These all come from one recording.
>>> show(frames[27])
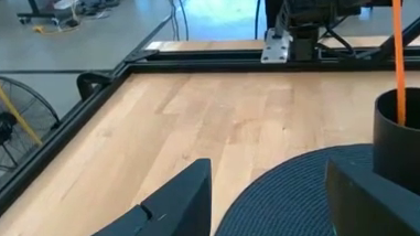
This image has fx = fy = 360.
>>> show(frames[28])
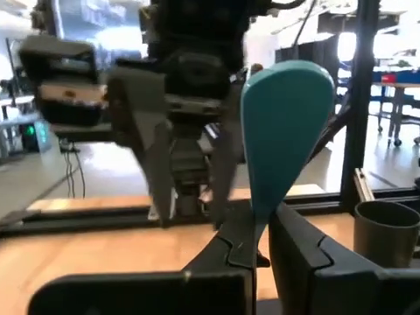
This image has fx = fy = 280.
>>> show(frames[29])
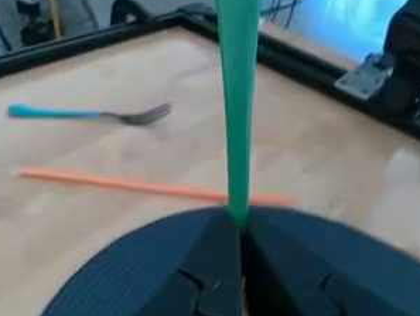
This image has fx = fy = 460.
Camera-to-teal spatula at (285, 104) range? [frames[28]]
7.0 cm
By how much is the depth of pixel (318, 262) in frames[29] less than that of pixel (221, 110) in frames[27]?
52.6 cm
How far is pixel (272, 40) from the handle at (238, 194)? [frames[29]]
68.5 cm
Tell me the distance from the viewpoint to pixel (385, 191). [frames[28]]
68.4 cm
